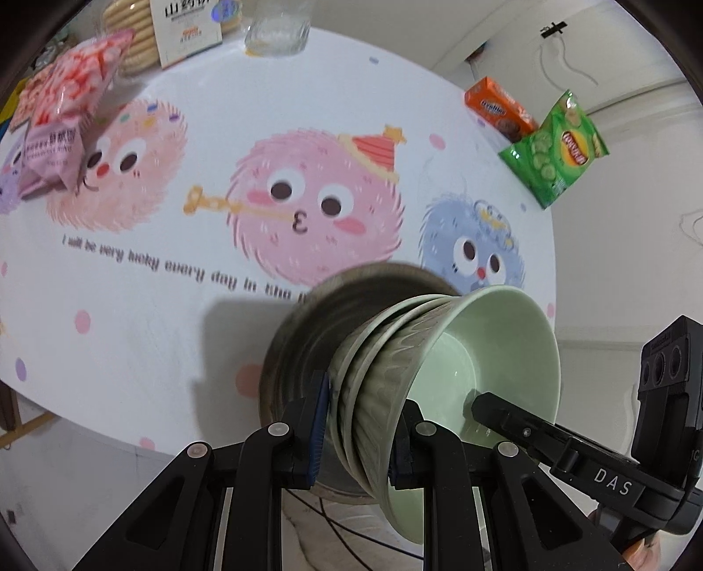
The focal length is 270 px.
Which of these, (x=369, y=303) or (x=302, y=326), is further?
(x=369, y=303)

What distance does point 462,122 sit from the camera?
0.30 metres

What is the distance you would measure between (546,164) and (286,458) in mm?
453

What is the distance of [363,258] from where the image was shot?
23.3 centimetres

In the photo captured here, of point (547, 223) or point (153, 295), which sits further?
point (547, 223)

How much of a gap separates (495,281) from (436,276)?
15.0 centimetres

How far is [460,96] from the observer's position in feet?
1.00

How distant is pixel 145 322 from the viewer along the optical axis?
16.6 centimetres

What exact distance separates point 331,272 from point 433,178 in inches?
6.47

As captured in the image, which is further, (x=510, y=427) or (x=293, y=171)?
(x=293, y=171)

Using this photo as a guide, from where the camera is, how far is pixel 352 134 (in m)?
0.23

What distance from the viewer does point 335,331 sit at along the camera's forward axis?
17.6cm

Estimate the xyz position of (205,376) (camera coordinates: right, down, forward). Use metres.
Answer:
(-0.114, 0.053, 0.182)

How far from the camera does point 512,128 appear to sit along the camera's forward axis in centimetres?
30.9

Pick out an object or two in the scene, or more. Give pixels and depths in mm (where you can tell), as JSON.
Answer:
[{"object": "biscuit box", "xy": [189, 31]}, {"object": "steel bowl", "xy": [307, 333], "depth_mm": 163}, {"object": "green chip bag", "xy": [556, 153], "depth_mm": 266}, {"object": "glass jar", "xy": [276, 31]}, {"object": "orange packet", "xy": [498, 110], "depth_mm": 286}, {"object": "round table", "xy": [175, 316], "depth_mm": 176}]

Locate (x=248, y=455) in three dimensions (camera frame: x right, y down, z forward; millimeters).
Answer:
(-29, 41, 62)

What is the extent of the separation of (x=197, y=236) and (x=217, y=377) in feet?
0.37

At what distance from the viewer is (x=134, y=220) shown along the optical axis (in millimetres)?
162
